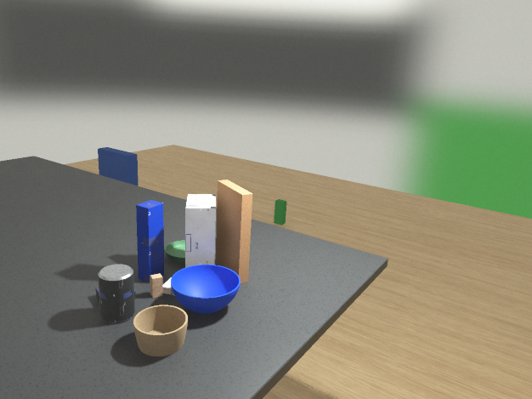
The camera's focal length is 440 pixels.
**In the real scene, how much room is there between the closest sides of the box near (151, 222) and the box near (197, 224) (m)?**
0.058 m

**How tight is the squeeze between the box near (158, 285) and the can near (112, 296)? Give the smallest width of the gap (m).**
0.062 m

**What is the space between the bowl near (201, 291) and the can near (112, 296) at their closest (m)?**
0.080 m

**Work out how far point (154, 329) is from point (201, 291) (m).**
0.176 m

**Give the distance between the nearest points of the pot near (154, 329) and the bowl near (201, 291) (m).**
0.030 m

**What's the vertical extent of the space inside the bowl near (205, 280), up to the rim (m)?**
0.066 m

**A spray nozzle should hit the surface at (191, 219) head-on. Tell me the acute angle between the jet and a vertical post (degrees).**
90 degrees

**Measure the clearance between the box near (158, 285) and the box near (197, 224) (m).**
0.070 m

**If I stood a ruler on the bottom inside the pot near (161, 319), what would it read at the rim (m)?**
0.051 m

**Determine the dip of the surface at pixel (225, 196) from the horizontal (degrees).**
90 degrees

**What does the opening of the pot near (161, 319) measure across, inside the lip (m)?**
0.100 m

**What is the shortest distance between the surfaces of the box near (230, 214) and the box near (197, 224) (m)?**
0.009 m

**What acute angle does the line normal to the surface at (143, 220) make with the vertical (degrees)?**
90 degrees

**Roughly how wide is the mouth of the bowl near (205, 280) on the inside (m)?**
0.155 m

